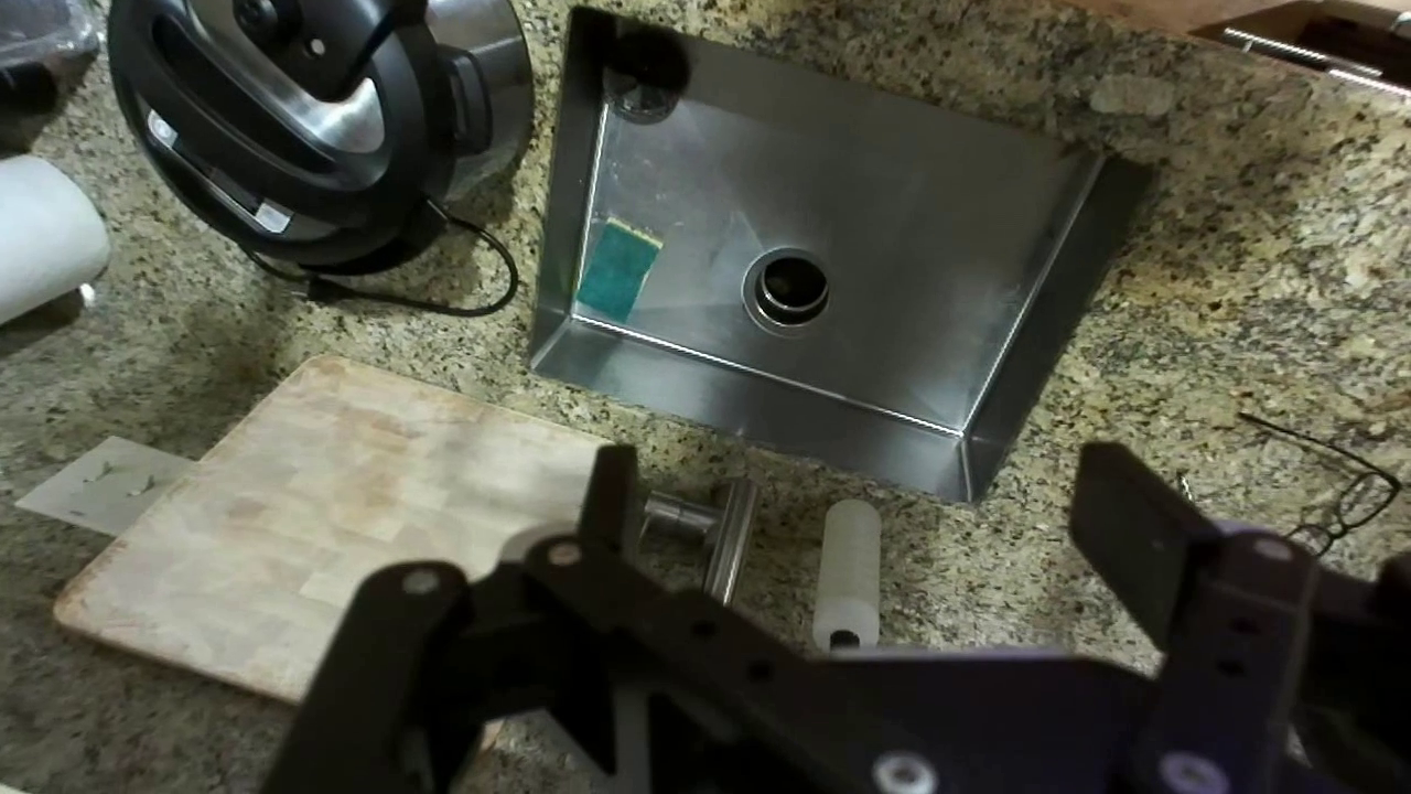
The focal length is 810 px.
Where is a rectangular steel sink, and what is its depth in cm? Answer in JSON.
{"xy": [903, 210], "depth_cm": 86.5}
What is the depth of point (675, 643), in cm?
8.9
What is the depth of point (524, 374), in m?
0.90
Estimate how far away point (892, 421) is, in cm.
98.7
